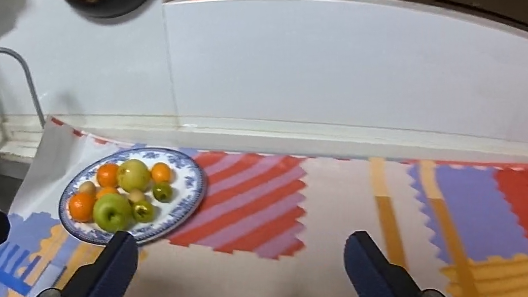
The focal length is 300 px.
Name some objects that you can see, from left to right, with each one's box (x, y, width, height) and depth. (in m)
blue and white plate: [59, 148, 147, 97], 0.425 m
orange fruit: [68, 193, 28, 30], 0.348 m
green apple: [93, 193, 40, 40], 0.334 m
orange fruit: [96, 163, 22, 24], 0.412 m
green apple: [117, 159, 34, 34], 0.395 m
green apple: [132, 199, 22, 24], 0.359 m
orange fruit: [150, 162, 23, 21], 0.422 m
small green fruit: [152, 182, 21, 21], 0.389 m

